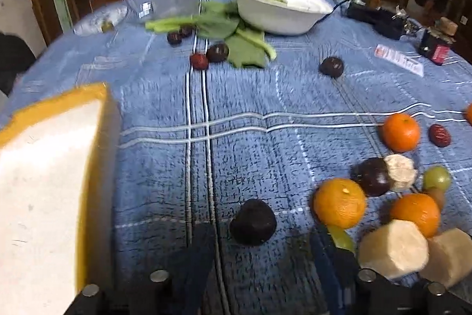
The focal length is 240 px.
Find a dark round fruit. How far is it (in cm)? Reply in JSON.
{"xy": [252, 222], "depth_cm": 12.9}
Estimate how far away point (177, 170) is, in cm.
16.7
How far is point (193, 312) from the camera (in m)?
0.070
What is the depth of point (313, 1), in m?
0.313
